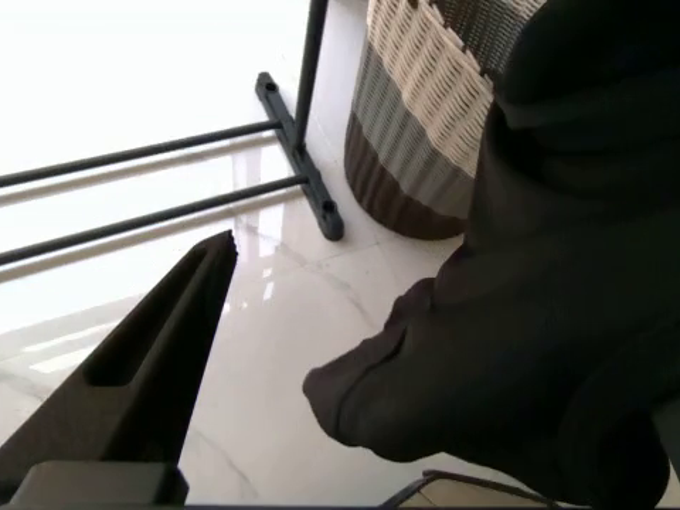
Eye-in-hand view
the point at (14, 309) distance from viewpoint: 69.8 cm
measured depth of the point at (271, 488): 65.0 cm
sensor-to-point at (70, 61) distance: 90.8 cm
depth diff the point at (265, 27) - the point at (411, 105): 41.8 cm
